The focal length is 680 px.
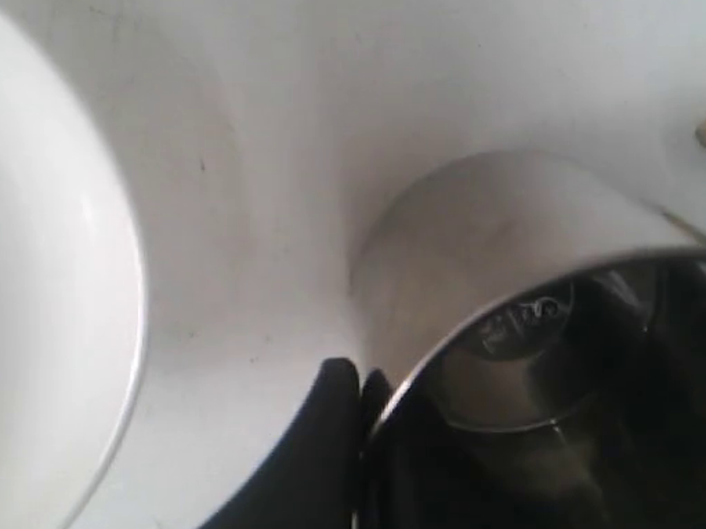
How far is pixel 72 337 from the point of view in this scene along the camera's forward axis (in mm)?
138

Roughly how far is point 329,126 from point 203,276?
48 millimetres

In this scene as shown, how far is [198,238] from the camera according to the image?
162mm

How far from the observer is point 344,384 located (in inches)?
4.12

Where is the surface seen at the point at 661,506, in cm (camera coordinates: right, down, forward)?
(6.4, 5.0, 14.5)

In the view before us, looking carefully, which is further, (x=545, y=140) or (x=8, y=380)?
(x=545, y=140)

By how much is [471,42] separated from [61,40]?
0.322 feet

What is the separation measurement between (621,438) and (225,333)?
9.5 cm

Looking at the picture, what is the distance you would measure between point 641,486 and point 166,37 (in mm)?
143

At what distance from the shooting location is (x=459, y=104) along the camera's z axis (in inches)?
6.95

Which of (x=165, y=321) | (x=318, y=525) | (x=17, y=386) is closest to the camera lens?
(x=318, y=525)

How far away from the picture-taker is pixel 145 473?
16.9 cm

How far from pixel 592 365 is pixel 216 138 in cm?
10.6

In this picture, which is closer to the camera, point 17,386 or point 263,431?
point 17,386

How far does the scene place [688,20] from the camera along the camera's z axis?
0.191 metres

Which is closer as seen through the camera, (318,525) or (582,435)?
(318,525)

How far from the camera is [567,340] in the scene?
0.561 ft

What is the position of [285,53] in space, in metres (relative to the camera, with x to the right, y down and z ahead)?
(-0.016, -0.050, 0.160)

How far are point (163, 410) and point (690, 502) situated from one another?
0.118 metres

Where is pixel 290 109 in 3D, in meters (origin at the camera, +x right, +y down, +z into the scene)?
(-0.015, -0.037, 0.163)

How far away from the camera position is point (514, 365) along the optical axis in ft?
0.564

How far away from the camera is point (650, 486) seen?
0.148m

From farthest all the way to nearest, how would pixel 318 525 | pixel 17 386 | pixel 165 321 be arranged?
pixel 165 321 → pixel 17 386 → pixel 318 525
